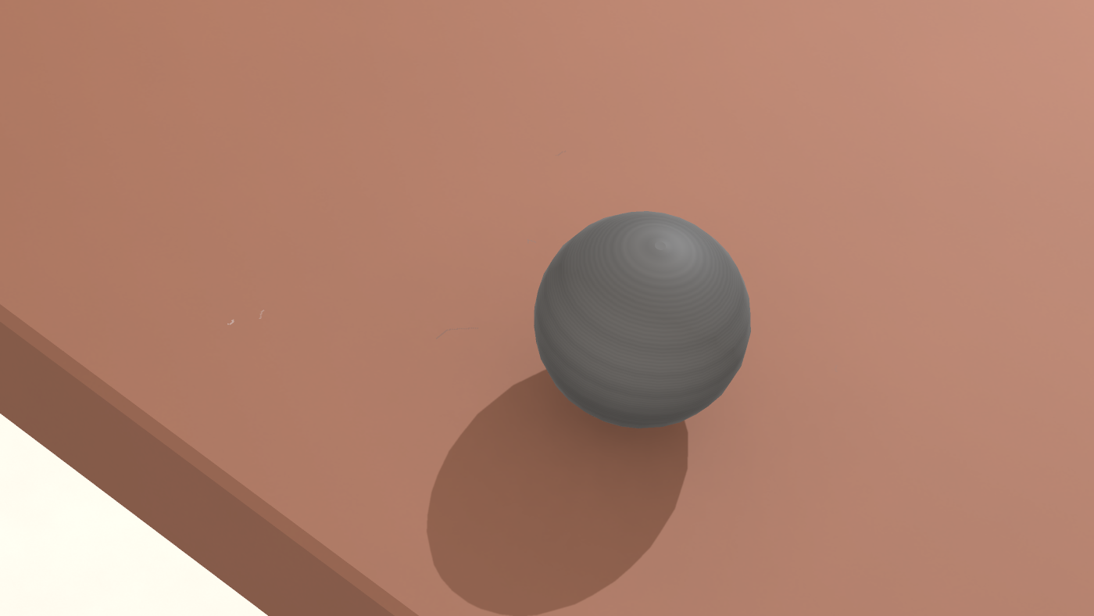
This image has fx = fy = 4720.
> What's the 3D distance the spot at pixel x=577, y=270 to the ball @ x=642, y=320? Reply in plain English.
About 1.7 centimeters.
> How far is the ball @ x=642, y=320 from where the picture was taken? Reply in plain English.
Its depth is about 91.0 centimeters.
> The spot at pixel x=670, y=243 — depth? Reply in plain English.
Maybe 91.6 centimeters.
